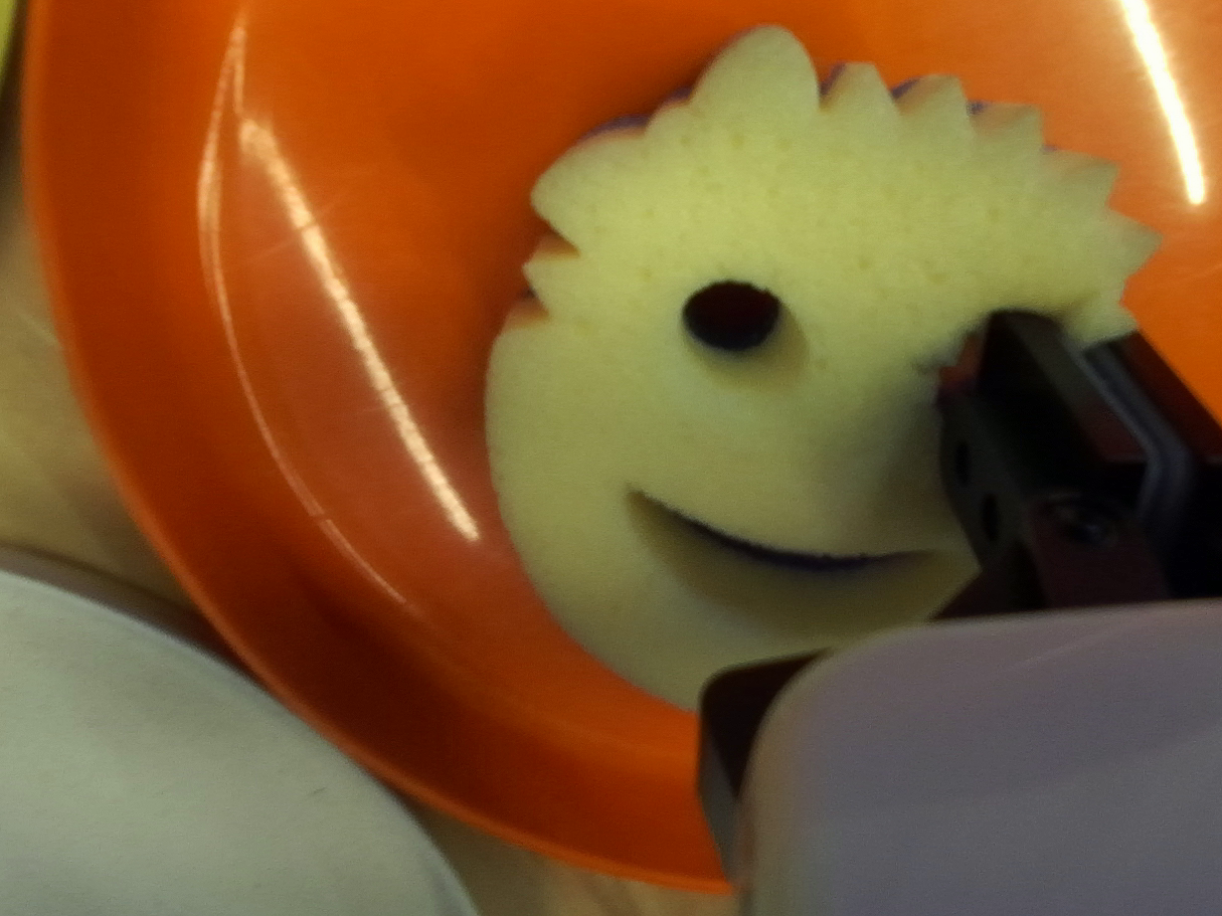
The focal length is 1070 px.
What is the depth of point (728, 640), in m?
0.17
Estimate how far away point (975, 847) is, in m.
0.06
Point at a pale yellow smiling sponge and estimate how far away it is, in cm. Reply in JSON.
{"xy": [890, 208], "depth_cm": 14.1}
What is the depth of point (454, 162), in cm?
18.3
